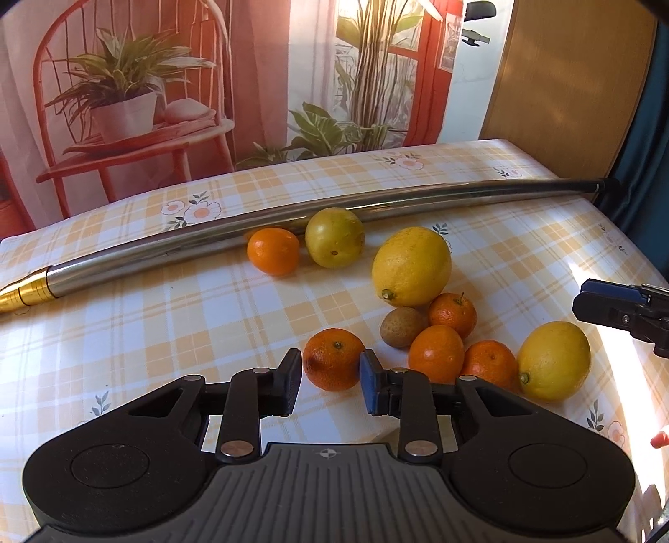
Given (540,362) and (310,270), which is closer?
(540,362)

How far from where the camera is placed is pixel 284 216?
9.72 inches

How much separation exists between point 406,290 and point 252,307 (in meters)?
0.11

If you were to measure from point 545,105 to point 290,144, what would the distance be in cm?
56.0

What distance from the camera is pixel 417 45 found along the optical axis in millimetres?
511

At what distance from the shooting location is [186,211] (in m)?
0.29

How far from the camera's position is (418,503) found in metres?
0.04

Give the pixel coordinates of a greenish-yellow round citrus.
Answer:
(335, 237)

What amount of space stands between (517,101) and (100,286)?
736mm

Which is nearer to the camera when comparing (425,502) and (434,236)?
(425,502)

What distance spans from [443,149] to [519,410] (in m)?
0.47

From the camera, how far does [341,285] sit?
9.41 inches

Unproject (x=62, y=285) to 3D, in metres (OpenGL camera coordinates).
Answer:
(-0.228, -0.003, -0.195)

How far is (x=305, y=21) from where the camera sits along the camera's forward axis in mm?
431

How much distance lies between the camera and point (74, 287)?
203 mm

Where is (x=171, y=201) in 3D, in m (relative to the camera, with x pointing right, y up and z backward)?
(-0.172, 0.088, -0.303)

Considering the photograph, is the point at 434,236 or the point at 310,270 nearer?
the point at 434,236

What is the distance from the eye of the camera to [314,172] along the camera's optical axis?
1.163 ft
